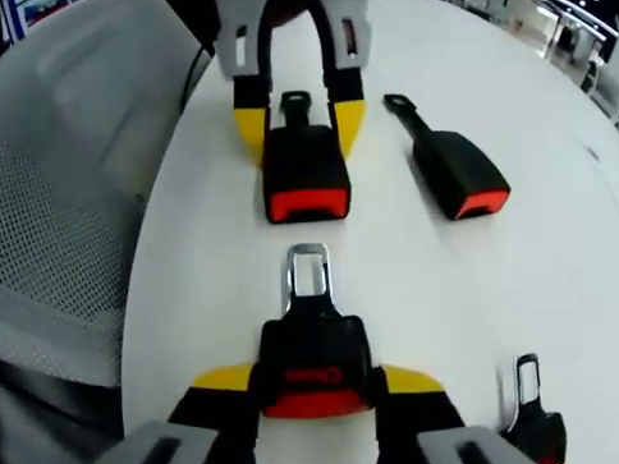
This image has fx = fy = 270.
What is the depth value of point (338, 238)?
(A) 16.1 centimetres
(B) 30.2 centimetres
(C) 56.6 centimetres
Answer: A
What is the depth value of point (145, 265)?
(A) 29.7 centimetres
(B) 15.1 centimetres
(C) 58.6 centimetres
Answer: B
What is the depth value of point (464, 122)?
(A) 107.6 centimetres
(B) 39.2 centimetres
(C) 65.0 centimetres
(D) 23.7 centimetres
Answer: D
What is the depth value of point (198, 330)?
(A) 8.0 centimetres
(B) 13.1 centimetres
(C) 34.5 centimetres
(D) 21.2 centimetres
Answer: B
